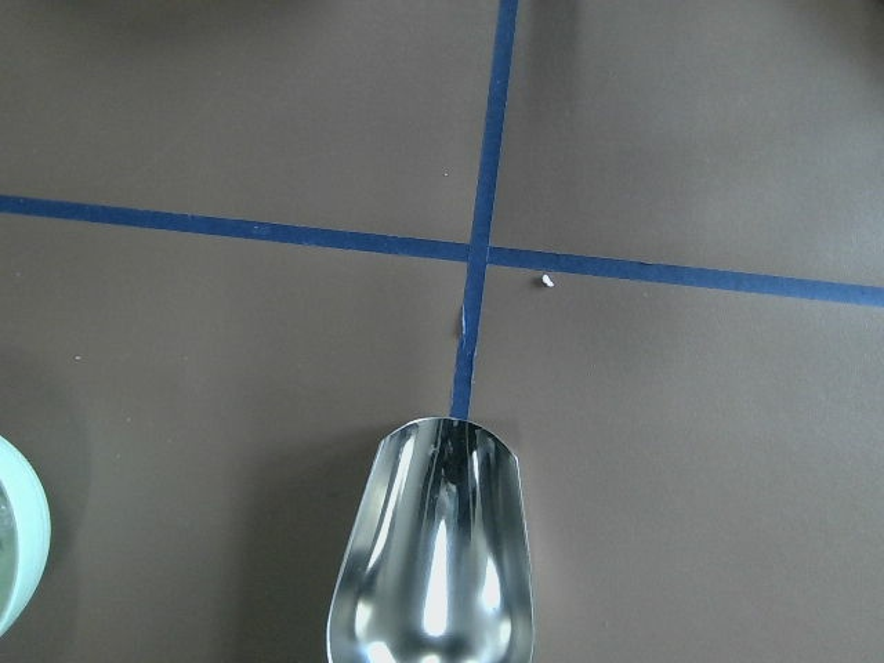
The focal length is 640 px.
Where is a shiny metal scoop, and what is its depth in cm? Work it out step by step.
Location: (434, 580)
Edges: (350, 540), (525, 540)
Apparent size = 525 − 350 = 175 px
Actual size ≈ 8.8 cm
Distance from the camera = focal length × actual size / apparent size = 640 × 8.8 / 175 = 32.2 cm
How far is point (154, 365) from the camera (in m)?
0.35
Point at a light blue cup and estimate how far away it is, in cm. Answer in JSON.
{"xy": [25, 528], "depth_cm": 33.3}
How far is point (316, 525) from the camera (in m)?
0.34
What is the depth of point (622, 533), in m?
0.34
